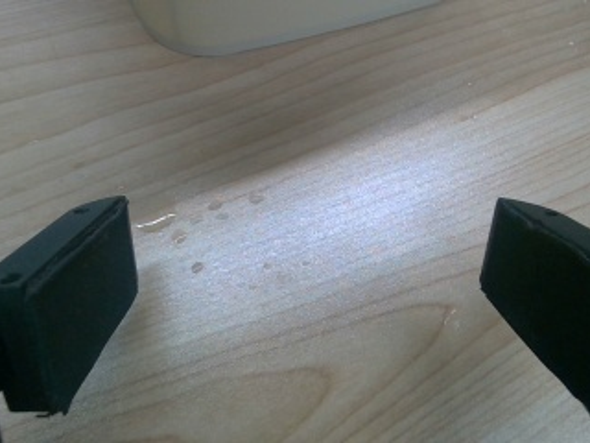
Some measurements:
If I drew a straight line from point [441, 139] to point [491, 320], how long would it be? Give it in mm. Just the number.
63
Point [157, 353] is less than 40 millimeters from camera, true?
no
What's the distance to point [491, 320] from the camera position? Give it in mm. Just the number.
118
Under 60 millimeters from the camera, point [356, 244]?
no
Which one is less deep in the scene, point [131, 381] or point [441, 139]?
point [131, 381]
Looking at this photo, what's the depth of point [63, 202]? Give it in mm. Just the number.
117
